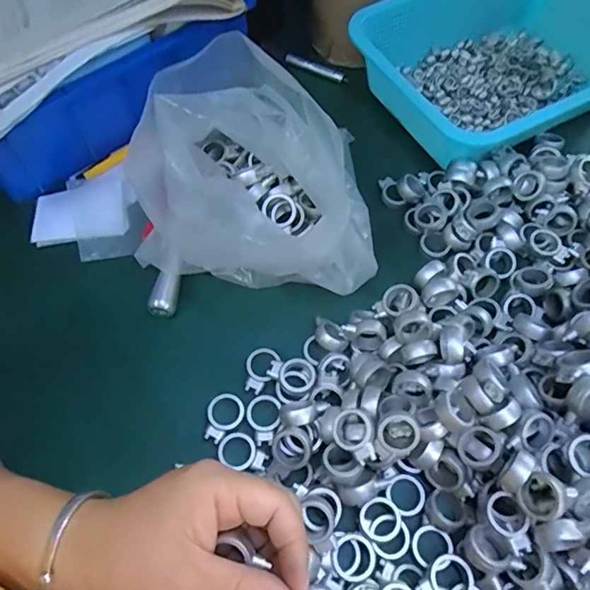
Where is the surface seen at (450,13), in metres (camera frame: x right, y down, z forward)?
(0.166, -0.300, 0.530)

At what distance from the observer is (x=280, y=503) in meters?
0.241

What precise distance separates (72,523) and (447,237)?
0.332 m

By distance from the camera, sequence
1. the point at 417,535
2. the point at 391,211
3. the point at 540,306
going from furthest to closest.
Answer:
the point at 391,211, the point at 540,306, the point at 417,535

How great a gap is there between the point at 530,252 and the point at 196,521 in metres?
0.335

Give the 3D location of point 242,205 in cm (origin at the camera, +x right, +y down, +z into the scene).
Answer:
(-3.7, -6.3, 34.9)

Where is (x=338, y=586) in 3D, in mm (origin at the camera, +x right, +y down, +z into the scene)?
(26, 174, 296)

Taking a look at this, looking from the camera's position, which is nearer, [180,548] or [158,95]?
[180,548]

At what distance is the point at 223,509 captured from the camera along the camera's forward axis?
23.5cm

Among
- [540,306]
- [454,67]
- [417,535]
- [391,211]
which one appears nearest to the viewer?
[417,535]

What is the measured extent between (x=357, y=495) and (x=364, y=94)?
1.235ft

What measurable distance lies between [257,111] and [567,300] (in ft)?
0.888

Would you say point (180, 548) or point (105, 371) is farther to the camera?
point (105, 371)

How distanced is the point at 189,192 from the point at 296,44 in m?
0.319

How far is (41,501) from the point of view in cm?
25.7

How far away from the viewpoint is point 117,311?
0.401 metres

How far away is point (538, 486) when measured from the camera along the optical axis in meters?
0.296

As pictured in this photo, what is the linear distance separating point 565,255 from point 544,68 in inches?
9.10

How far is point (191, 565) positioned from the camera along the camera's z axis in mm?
223

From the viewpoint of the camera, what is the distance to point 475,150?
428 millimetres

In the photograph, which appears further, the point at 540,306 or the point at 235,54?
the point at 540,306

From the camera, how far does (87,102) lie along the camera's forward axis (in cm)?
43.2

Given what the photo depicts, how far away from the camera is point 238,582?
0.742ft
